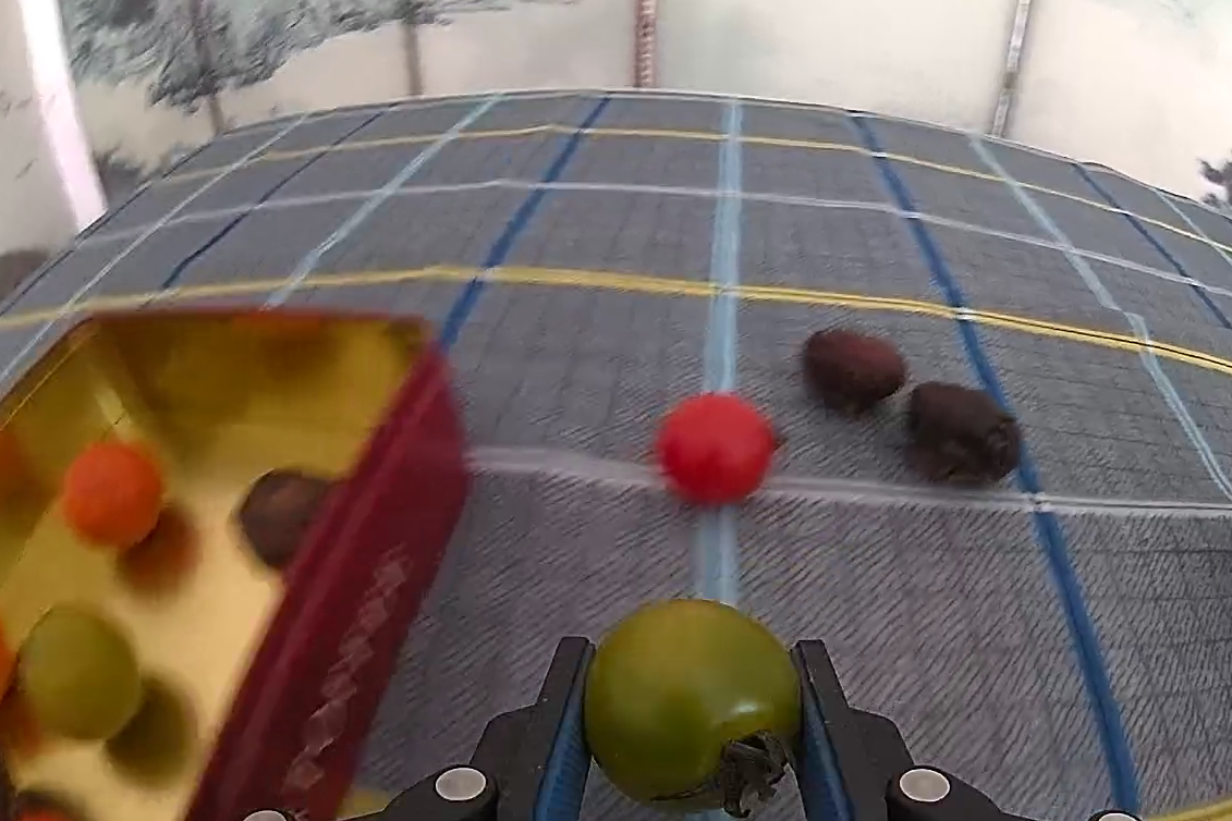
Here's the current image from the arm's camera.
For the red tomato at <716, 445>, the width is 1.3 in.
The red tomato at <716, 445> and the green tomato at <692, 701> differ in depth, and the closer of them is the green tomato.
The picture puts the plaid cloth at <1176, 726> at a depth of 5.5 in.
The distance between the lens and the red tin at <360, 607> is 5.1 in.
